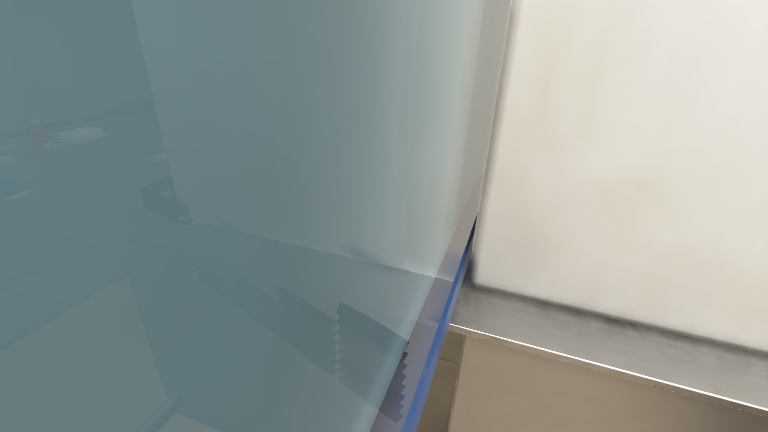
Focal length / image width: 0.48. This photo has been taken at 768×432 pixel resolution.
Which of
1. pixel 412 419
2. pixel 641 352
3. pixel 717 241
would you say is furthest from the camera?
pixel 641 352

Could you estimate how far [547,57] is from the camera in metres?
0.693

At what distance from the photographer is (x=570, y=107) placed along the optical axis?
0.713m

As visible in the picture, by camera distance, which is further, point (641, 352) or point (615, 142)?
point (641, 352)

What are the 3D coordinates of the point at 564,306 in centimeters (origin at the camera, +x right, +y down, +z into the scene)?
(41.1, 20.6, 89.0)

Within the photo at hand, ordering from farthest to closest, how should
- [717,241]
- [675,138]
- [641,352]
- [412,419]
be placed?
[641,352]
[717,241]
[675,138]
[412,419]

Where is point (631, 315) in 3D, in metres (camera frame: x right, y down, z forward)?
(0.533, 0.214, 0.840)

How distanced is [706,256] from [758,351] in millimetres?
244

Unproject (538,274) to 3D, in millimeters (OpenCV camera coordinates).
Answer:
(346, 131, 875)

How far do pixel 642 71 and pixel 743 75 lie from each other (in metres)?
0.139

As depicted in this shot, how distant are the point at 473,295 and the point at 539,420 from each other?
331 millimetres

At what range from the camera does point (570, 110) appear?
716 mm

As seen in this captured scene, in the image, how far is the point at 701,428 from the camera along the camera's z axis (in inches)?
30.87

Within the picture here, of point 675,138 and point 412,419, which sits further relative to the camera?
point 675,138

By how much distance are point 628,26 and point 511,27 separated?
18.3 cm

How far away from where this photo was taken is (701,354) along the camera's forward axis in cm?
79.0

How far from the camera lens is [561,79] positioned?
2.296ft

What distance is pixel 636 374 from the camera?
741 millimetres

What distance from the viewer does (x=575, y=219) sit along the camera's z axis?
795 mm

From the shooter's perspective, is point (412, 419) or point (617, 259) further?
point (617, 259)

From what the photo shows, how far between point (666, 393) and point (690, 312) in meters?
0.169

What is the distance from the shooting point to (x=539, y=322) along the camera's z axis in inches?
33.80

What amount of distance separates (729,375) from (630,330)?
0.170 m
